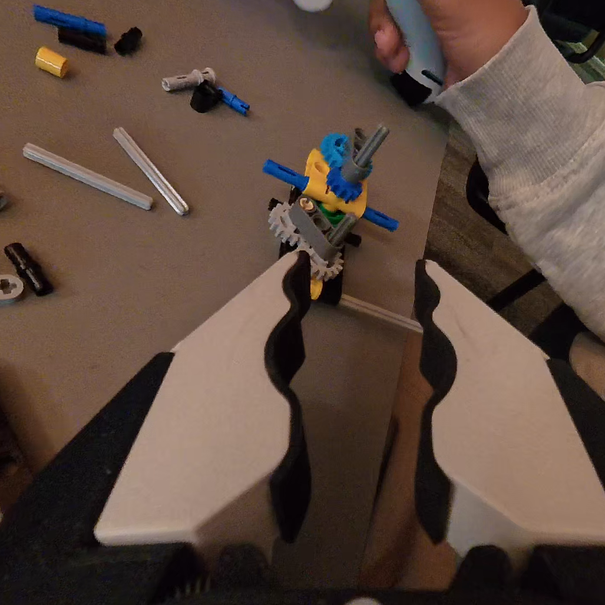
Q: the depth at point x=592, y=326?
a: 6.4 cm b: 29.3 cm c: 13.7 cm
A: b
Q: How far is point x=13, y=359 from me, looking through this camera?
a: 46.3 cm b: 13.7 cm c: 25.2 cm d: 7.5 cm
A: b
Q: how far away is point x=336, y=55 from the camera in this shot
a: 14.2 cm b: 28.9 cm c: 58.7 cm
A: b
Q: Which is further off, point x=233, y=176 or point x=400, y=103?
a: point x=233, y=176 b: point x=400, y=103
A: b
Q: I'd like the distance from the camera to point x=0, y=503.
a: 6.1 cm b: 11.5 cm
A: b
